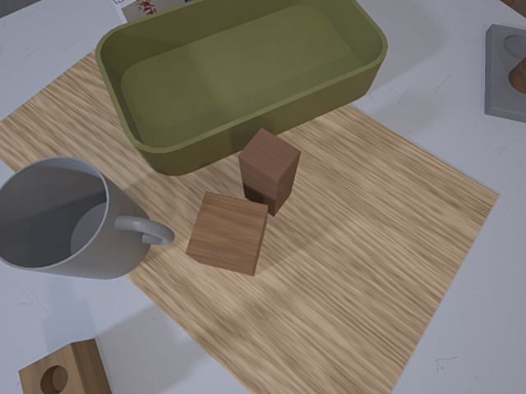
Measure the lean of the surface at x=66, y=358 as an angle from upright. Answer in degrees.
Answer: 90
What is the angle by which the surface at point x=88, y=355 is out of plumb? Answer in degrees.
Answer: 0
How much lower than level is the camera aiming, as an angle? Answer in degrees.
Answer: 70
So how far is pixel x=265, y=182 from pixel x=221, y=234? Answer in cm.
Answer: 5
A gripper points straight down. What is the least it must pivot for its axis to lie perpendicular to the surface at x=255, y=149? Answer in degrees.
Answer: 0
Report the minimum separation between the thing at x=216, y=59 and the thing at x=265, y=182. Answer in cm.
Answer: 4
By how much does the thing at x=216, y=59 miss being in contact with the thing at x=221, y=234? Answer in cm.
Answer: 5
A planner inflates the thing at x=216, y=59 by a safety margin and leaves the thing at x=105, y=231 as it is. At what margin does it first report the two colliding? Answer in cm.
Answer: 4
